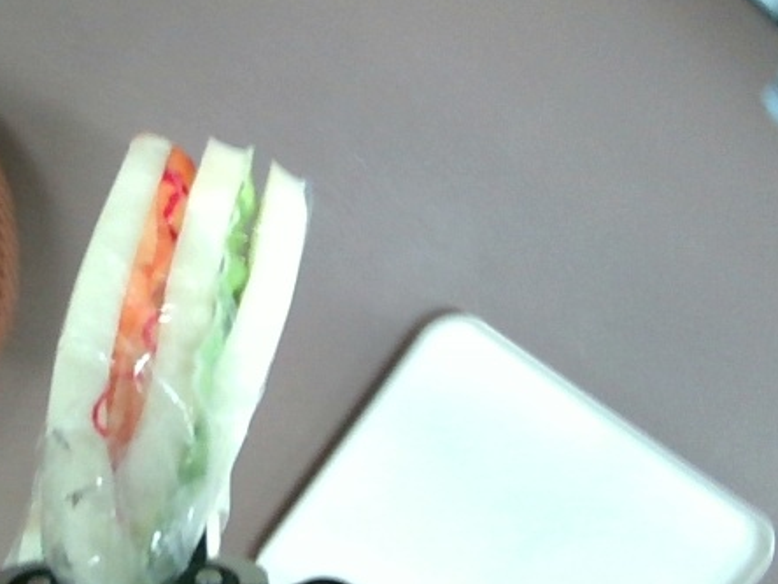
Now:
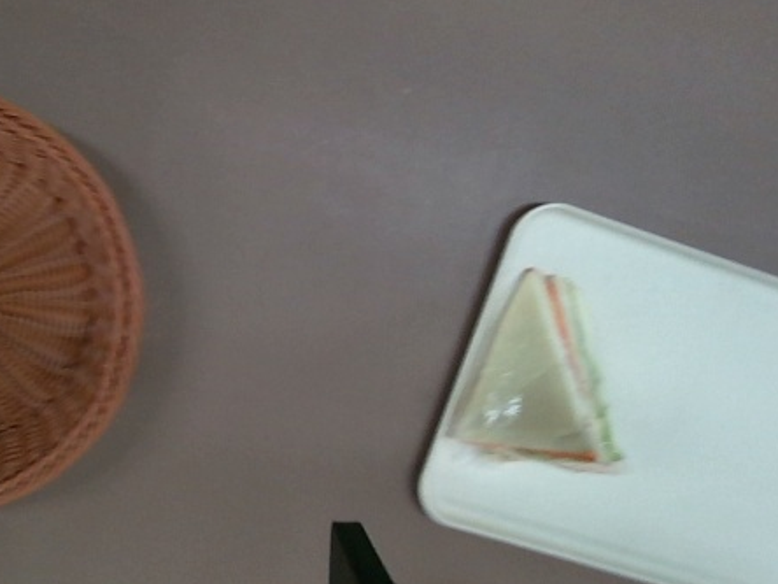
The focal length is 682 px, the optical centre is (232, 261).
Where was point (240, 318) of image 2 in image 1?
hidden
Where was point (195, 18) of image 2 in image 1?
[155, 13]
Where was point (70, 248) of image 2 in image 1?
out of view
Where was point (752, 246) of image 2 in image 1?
[643, 404]
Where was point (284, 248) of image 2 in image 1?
hidden
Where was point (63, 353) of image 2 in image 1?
out of view
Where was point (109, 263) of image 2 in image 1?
out of view
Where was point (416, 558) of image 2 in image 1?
out of view
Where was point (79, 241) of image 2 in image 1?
out of view
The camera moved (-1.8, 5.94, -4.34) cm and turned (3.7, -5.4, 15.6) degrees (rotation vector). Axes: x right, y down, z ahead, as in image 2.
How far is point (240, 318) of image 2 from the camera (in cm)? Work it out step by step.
Match in image 1: hidden, so can't triangulate
Depth by eye ~ 51.1 cm
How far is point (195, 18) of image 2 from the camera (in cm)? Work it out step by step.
Match in image 1: (155, 13)
Lens distortion: small
Without the rotation = (155, 13) rotated by (-3.7, 5.4, -15.6) degrees = (164, 84)
Parallax in y = 84 - 18 = 66 px
Pixels from centre = 84 - 261 = -177 px
Depth = (focal length * move down - pixels from centre * move ahead) / parallax = (682 * 5.94 - (-177) * (-4.34)) / 66 = (4051.08 - 768.18) / 66 = 3282.9 / 66 = 49.7 cm
